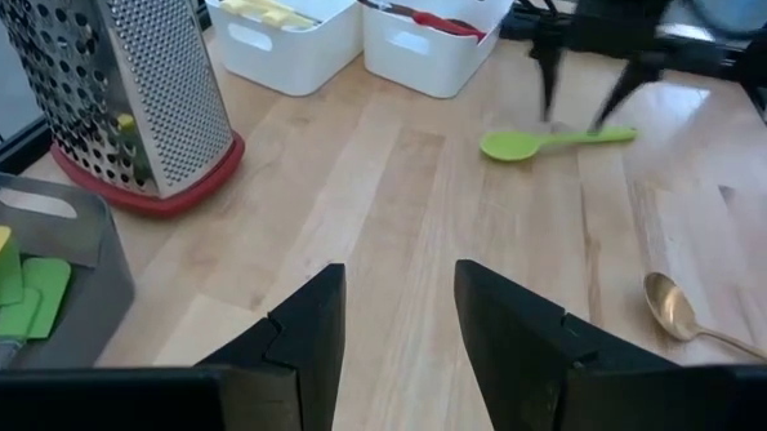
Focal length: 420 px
Input: how far up or down should you move the gripper, in its own frame, to line up on the grater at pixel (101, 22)? Answer in centimetres. Answer in a sentence.
Output: Moving 7.2 cm up aligns it.
Input: Sideways distance, fingertips to the grater? Answer in centimetres. Answer in a sentence.
Output: It's 15.6 cm left.
Input: Need depth of the grater from the camera. Answer in centimetres. Tell me briefly.
Output: Approximately 23.4 cm.
